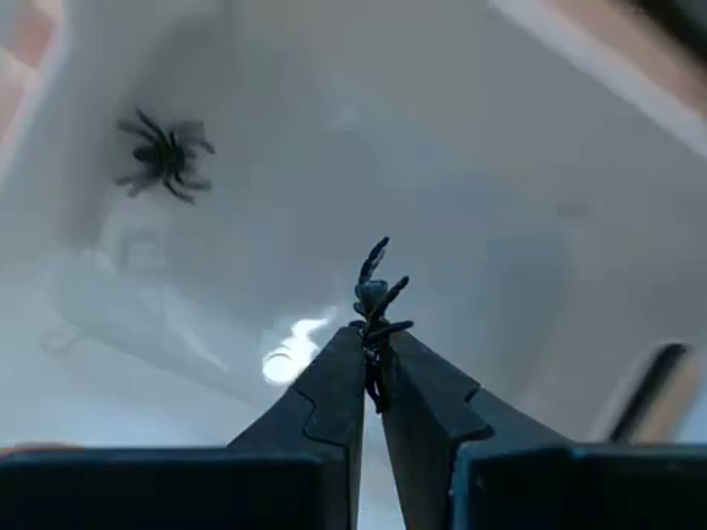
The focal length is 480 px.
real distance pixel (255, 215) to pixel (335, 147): 3.8 cm
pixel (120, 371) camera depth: 17.2 cm
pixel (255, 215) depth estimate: 17.3 cm
